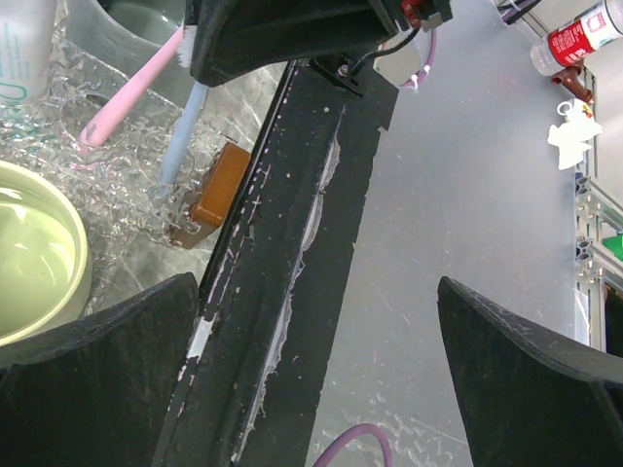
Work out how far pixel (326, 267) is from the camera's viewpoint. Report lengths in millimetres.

387 mm.

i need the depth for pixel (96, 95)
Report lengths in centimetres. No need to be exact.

27 cm.

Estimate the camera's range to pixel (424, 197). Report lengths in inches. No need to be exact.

19 in.

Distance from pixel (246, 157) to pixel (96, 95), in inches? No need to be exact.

4 in.

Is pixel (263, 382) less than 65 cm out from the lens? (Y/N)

Y.

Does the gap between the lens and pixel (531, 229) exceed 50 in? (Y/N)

N.

